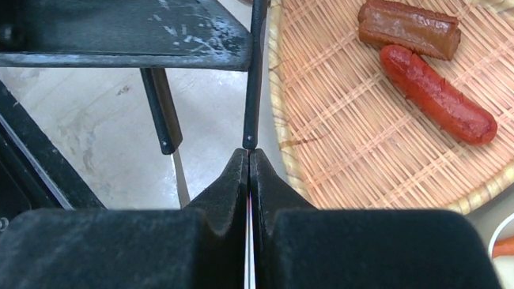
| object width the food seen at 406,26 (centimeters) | 2.9 |
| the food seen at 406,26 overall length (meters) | 0.072 |
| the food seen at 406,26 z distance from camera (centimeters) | 25.4 |
